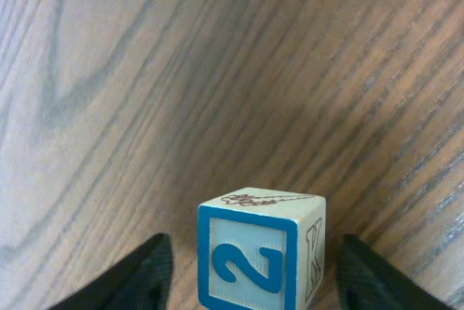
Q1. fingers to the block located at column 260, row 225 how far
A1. around 2.3 cm

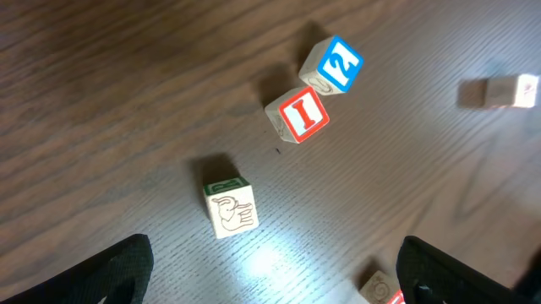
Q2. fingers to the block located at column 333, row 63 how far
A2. around 14.1 cm

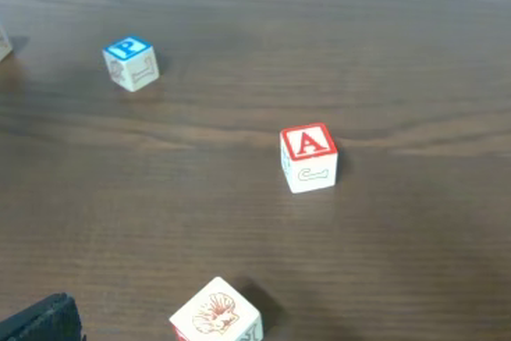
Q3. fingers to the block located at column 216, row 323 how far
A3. around 11.9 cm

